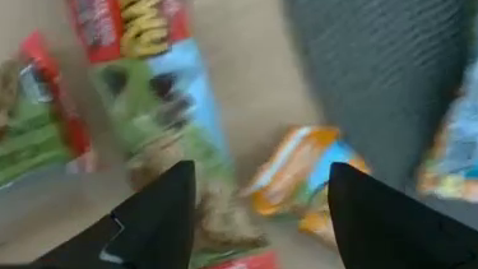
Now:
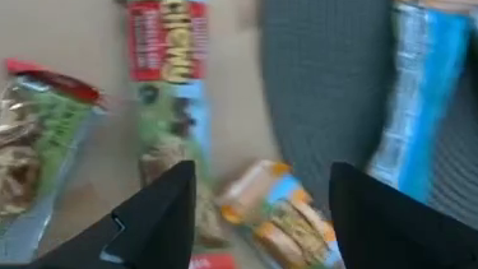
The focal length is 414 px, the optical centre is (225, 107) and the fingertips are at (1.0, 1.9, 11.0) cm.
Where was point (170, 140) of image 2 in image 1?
[157, 137]
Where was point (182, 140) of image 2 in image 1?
[176, 132]
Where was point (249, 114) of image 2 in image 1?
[273, 69]
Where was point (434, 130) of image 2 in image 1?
out of view
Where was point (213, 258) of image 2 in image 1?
[251, 261]
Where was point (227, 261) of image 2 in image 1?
[270, 264]
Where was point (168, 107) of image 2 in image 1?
[146, 92]
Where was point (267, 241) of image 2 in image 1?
[316, 232]
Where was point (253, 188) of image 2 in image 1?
[291, 165]
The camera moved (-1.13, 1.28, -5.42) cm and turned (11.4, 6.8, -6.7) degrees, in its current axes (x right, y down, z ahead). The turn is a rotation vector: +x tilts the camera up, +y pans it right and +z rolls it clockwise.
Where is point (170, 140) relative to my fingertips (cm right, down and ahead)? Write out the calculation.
Match in image 1: (157, 137)
Lens distortion: small
Corrected for the turn = (157, 137) rotated by (-11.4, -6.8, 6.7) degrees = (94, 212)
Disparity in x = 94 - 170 = -76 px
Pixels from centre = 94 - 225 = -131 px
Depth = (focal length × move right - pixels from centre × move ahead) / disparity = (414 × (-1.13) - (-131) × (-5.42)) / (-76) = (-467.82 - 710.02) / (-76) = -1177.84 / (-76) = 15.5 cm
Right of the camera = (x - centre x) × depth / focal length = (170 - 225) × 15.5 / 414 = -2.1 cm
Down from the camera = (y - centre y) × depth / focal length = (140 - 107) × 15.5 / 414 = 1.2 cm
From the fingertips = (right, down, depth) - fingertips = (-2.1, 1.2, 15.5) - (1.0, 1.9, 11.0) = (-3.1, -0.7, 4.5) cm
If I closed now, would that point be between the fingertips? no
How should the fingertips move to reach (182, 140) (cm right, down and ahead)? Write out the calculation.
Match in image 1: (176, 132)
Lens distortion: small
Corrected for the turn = (176, 132) rotated by (-11.4, -6.8, 6.7) degrees = (115, 209)
Disparity in y = 209 - 140 = 69 px
Pixels from centre = 209 - 107 = 102 px
Depth = (focal length × move down - pixels from centre × move ahead) / disparity = (414 × 1.28 - 102 × (-5.42)) / 69 = (529.92 - (-552.84)) / 69 = 1082.76 / 69 = 15.7 cm
Right of the camera = (x - centre x) × depth / focal length = (182 - 225) × 15.7 / 414 = -1.6 cm
Down from the camera = (y - centre y) × depth / focal length = (140 - 107) × 15.7 / 414 = 1.3 cm
From the fingertips = (right, down, depth) - fingertips = (-1.6, 1.3, 15.7) - (1.0, 1.9, 11.0) = (-2.6, -0.6, 4.7) cm
If I closed now, would that point be between the fingertips? no
